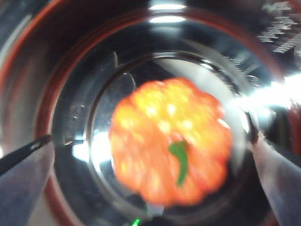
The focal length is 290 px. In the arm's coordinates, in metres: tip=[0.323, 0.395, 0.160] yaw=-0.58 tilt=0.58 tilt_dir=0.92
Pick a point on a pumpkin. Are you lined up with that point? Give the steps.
Pumpkin: at (169, 139)
Spot straight below the gripper: (152, 143)
Error right in the image ≈ 0.009 m
Error up in the image ≈ 0.002 m
Image right, in the arm's axes = (cos(yaw), sin(yaw)) = (cos(-0.58), sin(-0.58)) = (0.836, -0.548)
Image up, in the arm's axes = (-sin(yaw), cos(yaw)) = (0.548, 0.836)
Move = error right × image right + error up × image up = 0.009 × (0.836, -0.548) + 0.002 × (0.548, 0.836) = (0.009, -0.003) m
Target = tip + move = (0.323, 0.395) + (0.009, -0.003) = (0.332, 0.392) m
Distance to move = √(0.009² + (-0.003)²) = 0.009 m
Lined up (within 0.02 m)? 0.009 < 0.02, so yes
